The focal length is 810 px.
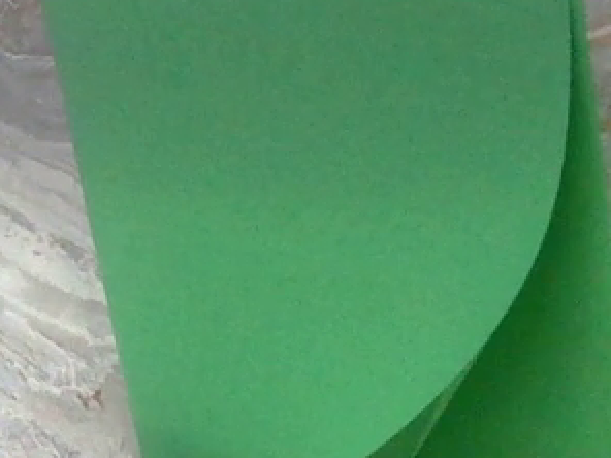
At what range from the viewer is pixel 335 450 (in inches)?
4.56

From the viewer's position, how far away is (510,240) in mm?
89

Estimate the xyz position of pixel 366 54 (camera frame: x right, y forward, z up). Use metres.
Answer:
(0.007, 0.100, 0.021)

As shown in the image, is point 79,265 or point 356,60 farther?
point 79,265

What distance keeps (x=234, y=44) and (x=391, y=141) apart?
0.031 meters

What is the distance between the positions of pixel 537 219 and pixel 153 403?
9.2 cm

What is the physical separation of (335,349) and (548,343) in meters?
0.033

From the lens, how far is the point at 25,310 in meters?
0.189

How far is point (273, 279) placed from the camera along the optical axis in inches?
4.71

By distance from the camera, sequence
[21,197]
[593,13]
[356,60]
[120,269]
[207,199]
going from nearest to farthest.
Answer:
1. [593,13]
2. [356,60]
3. [207,199]
4. [120,269]
5. [21,197]

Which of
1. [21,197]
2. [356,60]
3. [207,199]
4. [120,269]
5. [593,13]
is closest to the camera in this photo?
[593,13]

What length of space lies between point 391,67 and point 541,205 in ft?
0.082

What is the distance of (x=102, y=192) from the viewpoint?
15.2cm

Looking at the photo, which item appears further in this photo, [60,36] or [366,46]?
[60,36]

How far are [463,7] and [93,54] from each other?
0.078 metres

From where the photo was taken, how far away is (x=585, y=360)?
0.085 metres

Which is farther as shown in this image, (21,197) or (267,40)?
(21,197)

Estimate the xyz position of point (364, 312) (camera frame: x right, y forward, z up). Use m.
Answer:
(0.008, 0.107, -0.011)

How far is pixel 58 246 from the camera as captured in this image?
0.558 ft

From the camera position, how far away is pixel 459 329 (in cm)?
9.6

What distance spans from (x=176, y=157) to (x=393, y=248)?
0.046m

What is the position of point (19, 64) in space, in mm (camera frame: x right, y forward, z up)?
(-58, 168, 33)

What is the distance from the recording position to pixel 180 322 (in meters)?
0.140
